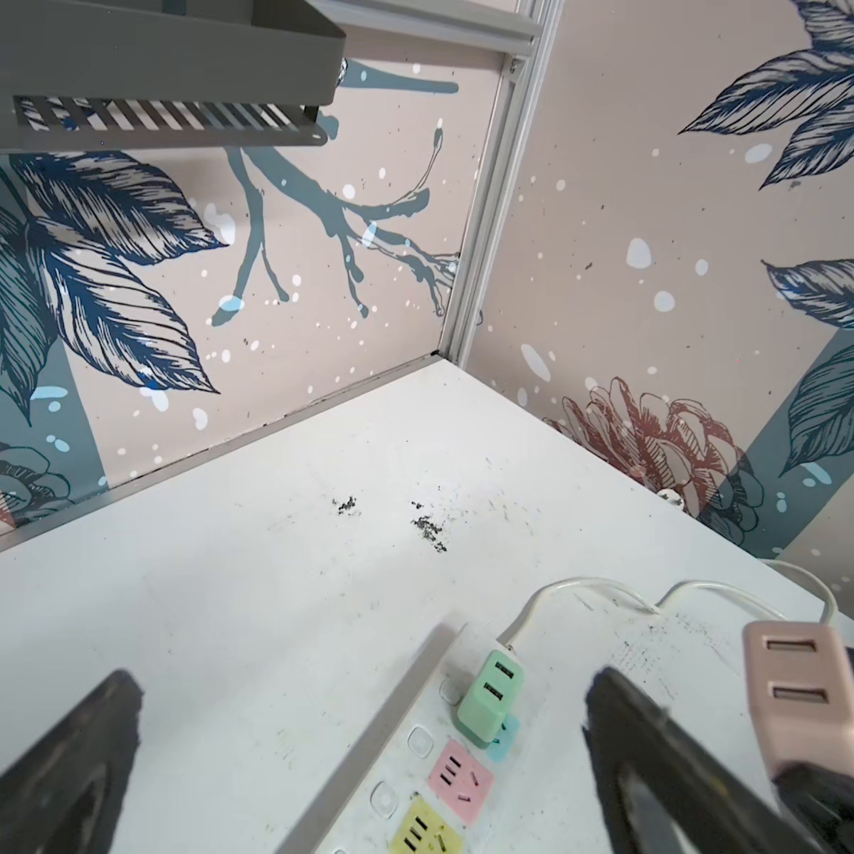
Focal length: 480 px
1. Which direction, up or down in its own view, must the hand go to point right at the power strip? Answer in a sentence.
Pointing the TCP at the power strip means moving it in the image down.
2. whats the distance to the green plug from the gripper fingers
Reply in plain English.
Straight-line range from the fingertips to the green plug: 10.5 inches.
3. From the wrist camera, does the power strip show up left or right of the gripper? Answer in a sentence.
To bring the tool in line with the power strip, nudge it right.
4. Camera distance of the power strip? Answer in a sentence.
Along the camera's viewing axis, the power strip is 12.5 inches out.
